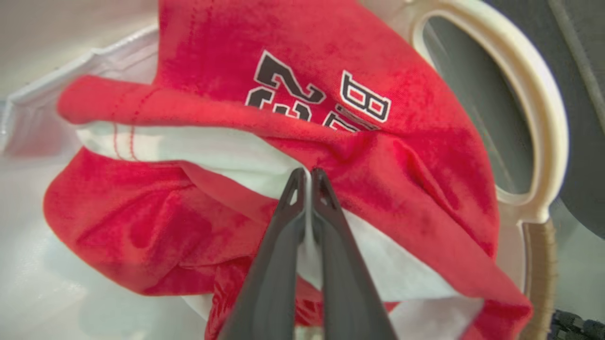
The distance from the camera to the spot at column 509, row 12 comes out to 0.213m.
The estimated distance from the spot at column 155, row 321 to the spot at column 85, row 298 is 0.044m.
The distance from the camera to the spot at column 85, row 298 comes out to 0.131m.
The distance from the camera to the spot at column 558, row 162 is 0.088m.
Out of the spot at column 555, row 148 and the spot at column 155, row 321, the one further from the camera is the spot at column 155, row 321.
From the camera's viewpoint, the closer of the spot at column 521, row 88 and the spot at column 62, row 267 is the spot at column 521, row 88.
